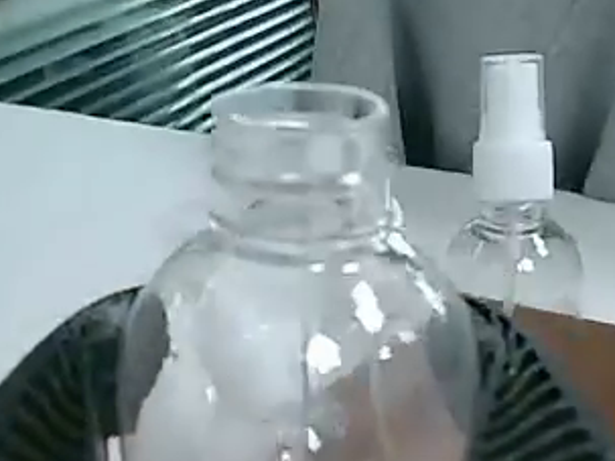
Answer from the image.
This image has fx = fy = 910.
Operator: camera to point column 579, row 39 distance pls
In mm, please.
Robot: 445 millimetres.
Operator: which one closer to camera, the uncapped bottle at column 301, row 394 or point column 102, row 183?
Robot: The uncapped bottle at column 301, row 394.
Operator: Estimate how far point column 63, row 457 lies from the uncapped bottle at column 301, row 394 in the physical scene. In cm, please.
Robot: 2.7 centimetres.
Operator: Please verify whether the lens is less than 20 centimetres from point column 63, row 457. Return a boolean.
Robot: True
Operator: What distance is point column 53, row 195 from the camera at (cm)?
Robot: 64.9 centimetres.
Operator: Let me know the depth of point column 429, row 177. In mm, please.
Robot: 584 millimetres.
